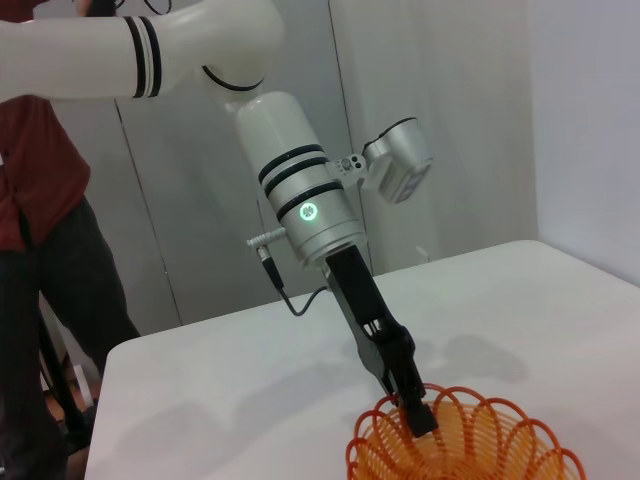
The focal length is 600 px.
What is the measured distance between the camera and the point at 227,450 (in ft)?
1.713

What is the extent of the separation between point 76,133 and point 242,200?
518 mm

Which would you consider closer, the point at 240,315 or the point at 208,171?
the point at 240,315

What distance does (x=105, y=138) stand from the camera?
179.8cm

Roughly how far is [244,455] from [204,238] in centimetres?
148.7

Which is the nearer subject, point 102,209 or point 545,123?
point 545,123

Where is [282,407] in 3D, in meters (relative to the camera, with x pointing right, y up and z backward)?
(-0.041, -0.155, -0.568)

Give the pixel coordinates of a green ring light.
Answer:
(310, 212)

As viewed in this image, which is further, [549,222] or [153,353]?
[549,222]

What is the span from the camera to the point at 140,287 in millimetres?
1962

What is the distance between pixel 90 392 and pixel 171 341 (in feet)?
4.814

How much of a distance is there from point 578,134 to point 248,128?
1.424ft

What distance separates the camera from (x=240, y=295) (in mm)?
2040

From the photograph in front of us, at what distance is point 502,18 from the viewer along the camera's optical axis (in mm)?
1009

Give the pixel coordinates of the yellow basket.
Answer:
(466, 446)

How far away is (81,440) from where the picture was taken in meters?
1.741

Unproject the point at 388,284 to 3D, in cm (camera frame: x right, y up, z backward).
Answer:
(8.1, -5.6, -79.6)

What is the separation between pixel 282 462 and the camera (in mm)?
496

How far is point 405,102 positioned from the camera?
57.10 inches
